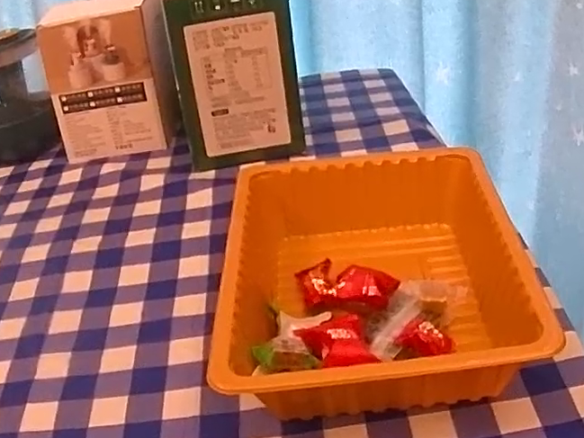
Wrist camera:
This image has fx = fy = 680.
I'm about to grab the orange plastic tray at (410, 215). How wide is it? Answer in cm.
21.5 centimetres
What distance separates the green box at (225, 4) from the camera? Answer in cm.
62.0 centimetres
